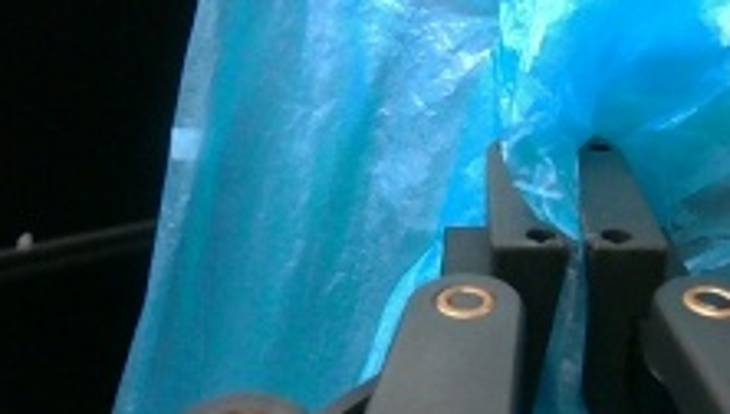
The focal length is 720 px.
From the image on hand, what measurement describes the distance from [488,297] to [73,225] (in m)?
1.072

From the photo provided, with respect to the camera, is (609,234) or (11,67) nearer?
(609,234)

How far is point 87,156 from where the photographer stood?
106.9cm

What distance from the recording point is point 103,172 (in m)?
1.082

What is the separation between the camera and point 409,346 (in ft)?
0.223

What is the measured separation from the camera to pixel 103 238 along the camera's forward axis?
3.568 ft

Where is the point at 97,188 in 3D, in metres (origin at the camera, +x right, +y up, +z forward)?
(-0.373, 0.028, 1.081)

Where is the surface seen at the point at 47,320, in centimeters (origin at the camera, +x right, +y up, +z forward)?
(-42.5, -15.2, 106.2)

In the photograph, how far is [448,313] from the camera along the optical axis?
72 mm

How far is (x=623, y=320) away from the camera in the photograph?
0.264ft

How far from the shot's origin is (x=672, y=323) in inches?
2.66

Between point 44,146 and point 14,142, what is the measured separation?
35mm

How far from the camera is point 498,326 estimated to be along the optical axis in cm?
6.9

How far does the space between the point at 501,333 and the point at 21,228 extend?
106.4 centimetres

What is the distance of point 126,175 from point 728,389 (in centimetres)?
111.2

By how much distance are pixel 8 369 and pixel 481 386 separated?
1.107 meters

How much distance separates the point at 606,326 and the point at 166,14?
1126 mm

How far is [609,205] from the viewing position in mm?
87

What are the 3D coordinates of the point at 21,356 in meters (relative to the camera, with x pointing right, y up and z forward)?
(-0.452, -0.198, 1.051)
